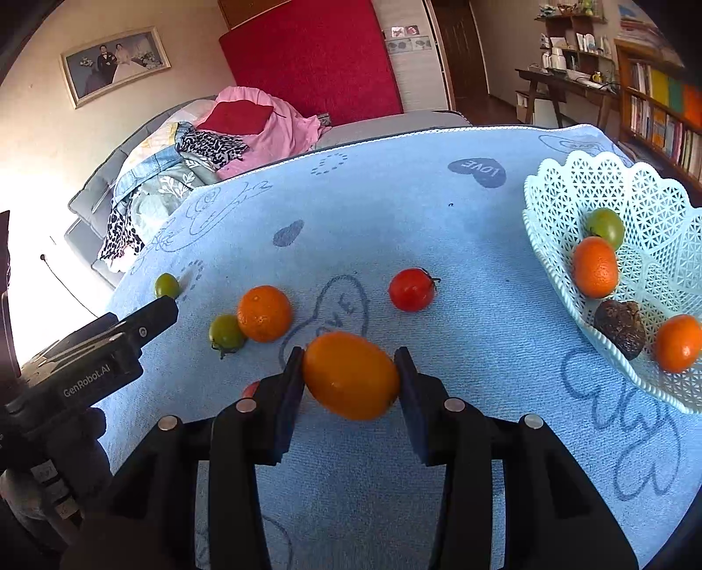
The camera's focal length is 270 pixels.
Camera distance of the spot at pixel x=411, y=493?
[1] 2 in
[2] 4 in
[3] 1 in
[2] 4 in
Compute the depth of the spot at pixel x=472, y=471 in camera coordinates. Report lengths in inches. No need to be exact.
2 in.
Depth to the spot at pixel x=172, y=136, please.
[1] 67 in
[2] 41 in
[2] 41 in
